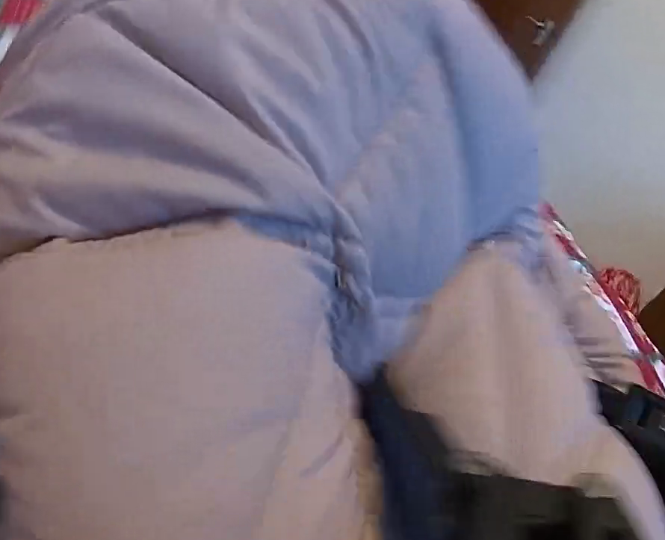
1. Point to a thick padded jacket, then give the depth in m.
column 228, row 75, 0.081 m
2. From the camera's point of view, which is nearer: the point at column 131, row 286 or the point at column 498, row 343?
The point at column 131, row 286
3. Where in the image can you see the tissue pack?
Not in view
